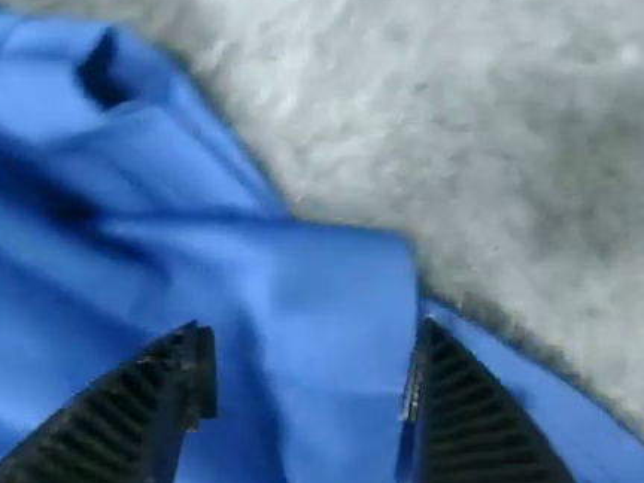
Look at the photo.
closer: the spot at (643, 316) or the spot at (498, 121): spot at (498, 121)
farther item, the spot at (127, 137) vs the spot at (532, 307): spot at (532, 307)
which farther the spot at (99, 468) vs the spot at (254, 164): spot at (254, 164)
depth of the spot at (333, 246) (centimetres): 14.2
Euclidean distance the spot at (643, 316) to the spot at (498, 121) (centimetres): 5.9
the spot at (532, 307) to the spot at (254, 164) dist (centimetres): 6.9
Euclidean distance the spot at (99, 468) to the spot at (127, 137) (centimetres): 6.6
